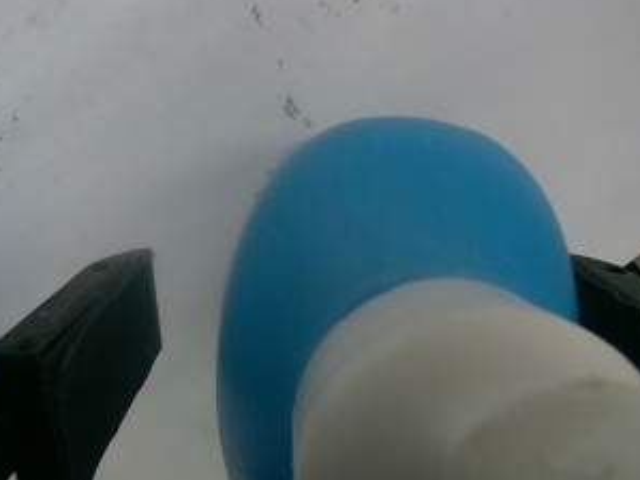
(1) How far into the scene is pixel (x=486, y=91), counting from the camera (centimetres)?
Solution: 22.2 centimetres
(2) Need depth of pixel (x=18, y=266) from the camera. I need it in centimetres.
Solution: 21.3 centimetres
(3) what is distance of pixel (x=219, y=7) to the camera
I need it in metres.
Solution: 0.205 metres
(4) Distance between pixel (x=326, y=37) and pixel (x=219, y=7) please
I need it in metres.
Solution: 0.050 metres
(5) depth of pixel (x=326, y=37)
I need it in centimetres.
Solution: 21.1 centimetres
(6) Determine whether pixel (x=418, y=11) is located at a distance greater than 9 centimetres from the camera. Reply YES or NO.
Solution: YES
